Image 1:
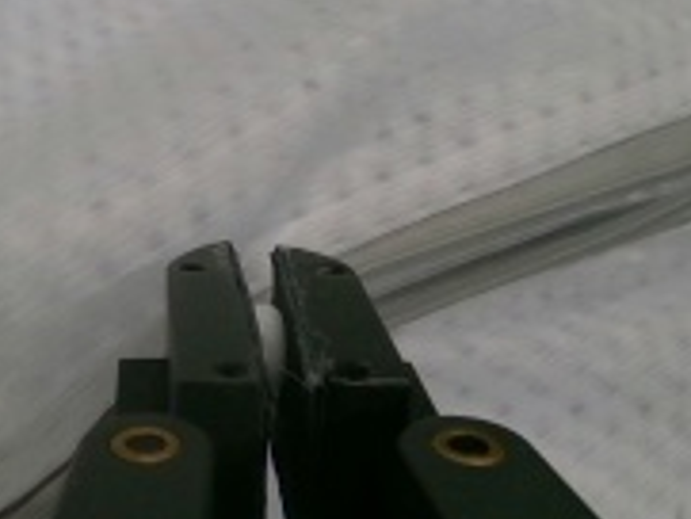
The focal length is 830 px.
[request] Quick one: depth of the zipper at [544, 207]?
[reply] It's 7.2 inches away.
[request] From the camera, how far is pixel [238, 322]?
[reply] Roughly 3.6 inches from the viewpoint.
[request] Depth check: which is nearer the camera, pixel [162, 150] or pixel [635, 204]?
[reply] Pixel [162, 150] is closest.
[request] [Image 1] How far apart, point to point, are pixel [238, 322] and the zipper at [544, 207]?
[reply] Close to 4.2 inches.
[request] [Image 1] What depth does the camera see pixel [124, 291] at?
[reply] 5.0 inches from the camera.
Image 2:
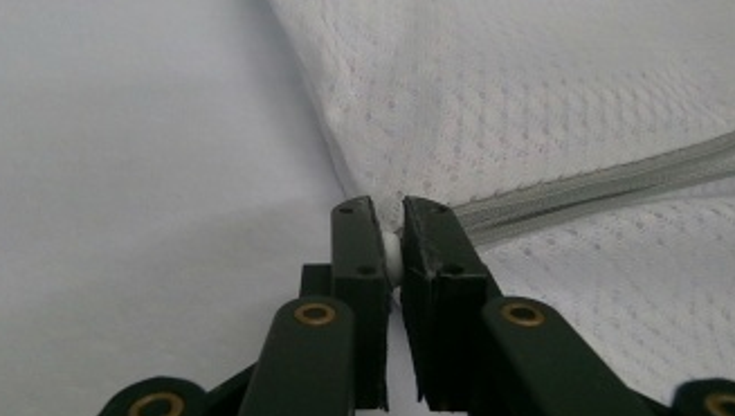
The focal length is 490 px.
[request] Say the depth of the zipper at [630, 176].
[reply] Looks like 7.5 inches.
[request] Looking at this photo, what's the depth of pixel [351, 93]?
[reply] About 6.0 inches from the camera.
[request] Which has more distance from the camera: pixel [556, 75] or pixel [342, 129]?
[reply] Probably pixel [556, 75].
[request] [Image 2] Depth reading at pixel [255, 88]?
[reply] The depth is 6.1 inches.
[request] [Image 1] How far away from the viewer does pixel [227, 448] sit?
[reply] 3.1 inches from the camera.
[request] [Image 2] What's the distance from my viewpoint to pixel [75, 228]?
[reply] Depth: 4.6 inches.
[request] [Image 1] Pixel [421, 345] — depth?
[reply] Approximately 6.4 inches.
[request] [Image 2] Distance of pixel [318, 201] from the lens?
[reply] That's 5.4 inches.
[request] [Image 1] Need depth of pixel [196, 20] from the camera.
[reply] That's 6.9 inches.
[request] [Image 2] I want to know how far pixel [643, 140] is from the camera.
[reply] Estimated at 7.9 inches.
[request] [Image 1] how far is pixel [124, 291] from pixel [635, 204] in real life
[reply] I'd say 4.8 inches.
